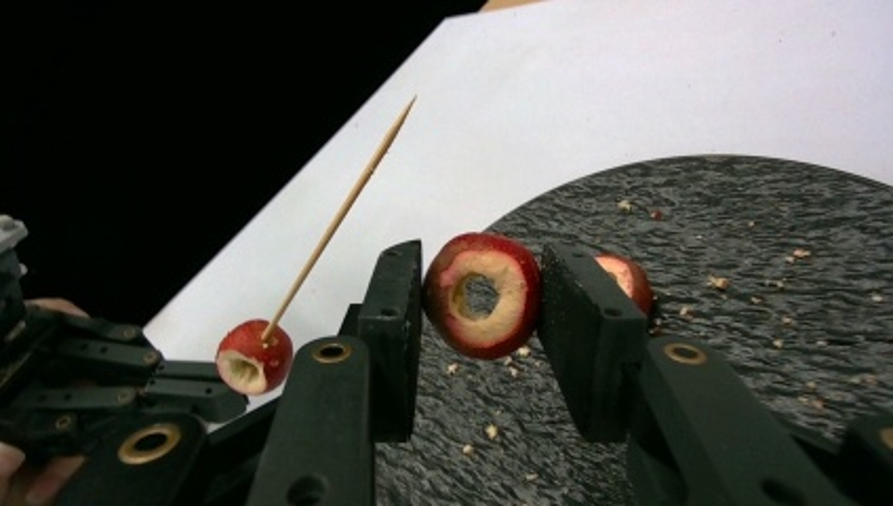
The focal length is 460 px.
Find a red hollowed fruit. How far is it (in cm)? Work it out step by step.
Location: (481, 258)
Edge pixels: (482, 232), (482, 357)
Size in the image = 357 − 232 = 125 px
Actual size ≈ 2.7 cm
Depth = focal length × actual size / size in the image = 460 × 2.7 / 125 = 9.9 cm
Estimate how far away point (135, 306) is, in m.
0.991
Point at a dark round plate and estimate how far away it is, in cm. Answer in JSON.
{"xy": [769, 224], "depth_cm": 16.2}
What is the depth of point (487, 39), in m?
0.451
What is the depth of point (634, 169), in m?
0.204
